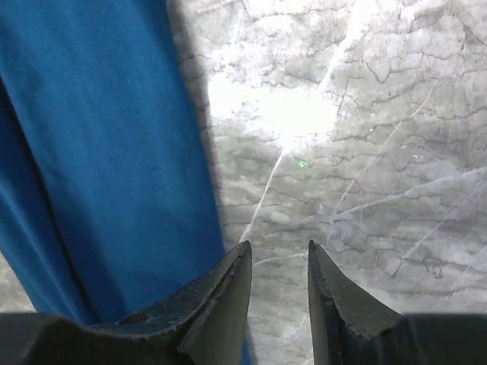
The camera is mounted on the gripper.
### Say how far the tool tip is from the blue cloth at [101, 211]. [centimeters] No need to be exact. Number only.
14

